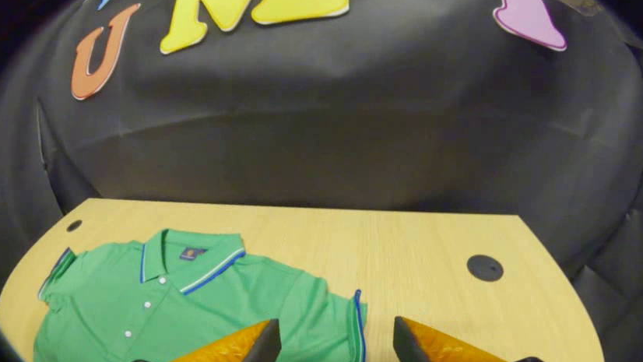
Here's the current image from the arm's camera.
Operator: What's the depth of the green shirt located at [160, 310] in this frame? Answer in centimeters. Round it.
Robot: 20
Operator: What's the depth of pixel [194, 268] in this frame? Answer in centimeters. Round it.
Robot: 26
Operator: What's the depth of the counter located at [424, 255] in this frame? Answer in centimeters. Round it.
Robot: 28
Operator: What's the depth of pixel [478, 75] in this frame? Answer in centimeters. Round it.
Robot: 27
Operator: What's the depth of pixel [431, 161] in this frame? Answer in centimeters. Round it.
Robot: 35
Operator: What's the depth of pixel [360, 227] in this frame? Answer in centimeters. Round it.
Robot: 35
